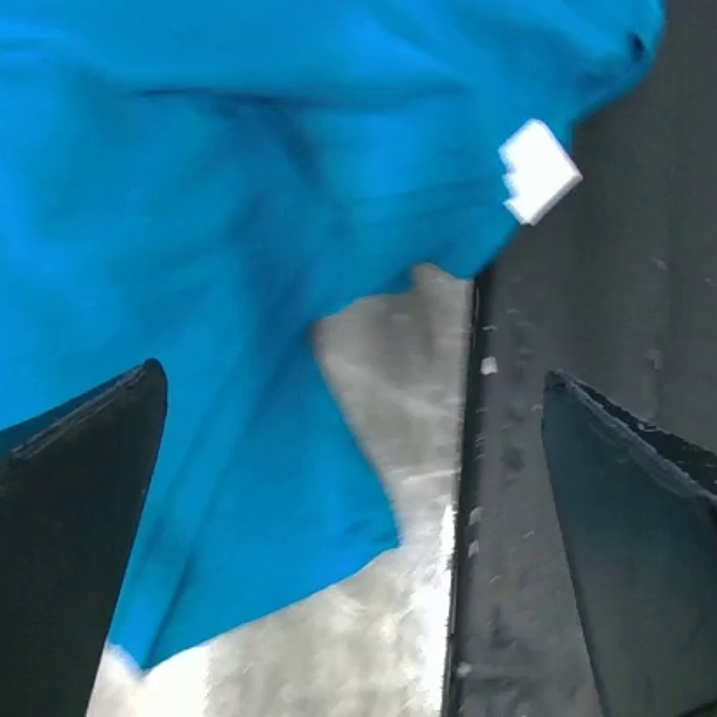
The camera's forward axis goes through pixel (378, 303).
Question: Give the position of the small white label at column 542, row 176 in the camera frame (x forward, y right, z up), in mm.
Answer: 225, 54, 42

